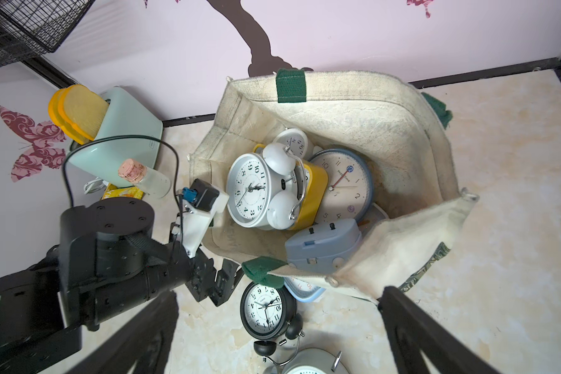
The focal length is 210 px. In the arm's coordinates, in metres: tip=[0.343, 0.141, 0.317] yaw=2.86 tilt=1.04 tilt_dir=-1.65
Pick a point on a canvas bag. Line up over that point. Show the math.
Canvas bag: at (359, 110)
Going straight down, the gripper lands at: (340, 313)
Offset right in the picture ≈ 0.067 m
Offset up in the picture ≈ 0.200 m
Picture right, in the arm's axes = (cos(yaw), sin(yaw)) = (cos(2.86), sin(2.86)) = (-0.961, 0.278)
Picture up, in the arm's axes = (-sin(yaw), cos(yaw)) = (-0.278, -0.961)
Move = offset right × picture right + offset up × picture up = 0.067 × (-0.961, 0.278) + 0.200 × (-0.278, -0.961) = (-0.120, -0.174) m
New position = tip + move = (0.343, 0.141) + (-0.120, -0.174) = (0.223, -0.033) m
Distance to move = √((-0.120)² + (-0.174)²) = 0.211 m
Already lined up (within 0.02 m)? 0.211 ≥ 0.02, so no
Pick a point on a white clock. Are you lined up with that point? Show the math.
White clock: at (292, 138)
Going straight down, the gripper lands at: (340, 313)
Offset right in the picture ≈ -0.033 m
Offset up in the picture ≈ 0.231 m
Picture right, in the arm's axes = (cos(yaw), sin(yaw)) = (cos(2.86), sin(2.86)) = (-0.961, 0.278)
Picture up, in the arm's axes = (-sin(yaw), cos(yaw)) = (-0.278, -0.961)
Move = offset right × picture right + offset up × picture up = -0.033 × (-0.961, 0.278) + 0.231 × (-0.278, -0.961) = (-0.033, -0.231) m
New position = tip + move = (0.343, 0.141) + (-0.033, -0.231) = (0.310, -0.090) m
Distance to move = √((-0.033)² + (-0.231)²) = 0.233 m
Lined up (within 0.02 m)? 0.233 ≥ 0.02, so no
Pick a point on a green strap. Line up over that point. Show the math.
Green strap: at (290, 80)
Going straight down, the gripper lands at: (340, 313)
Offset right in the picture ≈ -0.011 m
Offset up in the picture ≈ 0.243 m
Picture right, in the arm's axes = (cos(yaw), sin(yaw)) = (cos(2.86), sin(2.86)) = (-0.961, 0.278)
Picture up, in the arm's axes = (-sin(yaw), cos(yaw)) = (-0.278, -0.961)
Move = offset right × picture right + offset up × picture up = -0.011 × (-0.961, 0.278) + 0.243 × (-0.278, -0.961) = (-0.057, -0.237) m
New position = tip + move = (0.343, 0.141) + (-0.057, -0.237) = (0.286, -0.096) m
Distance to move = √((-0.057)² + (-0.237)²) = 0.244 m
Already lined up (within 0.02 m)? 0.244 ≥ 0.02, so no
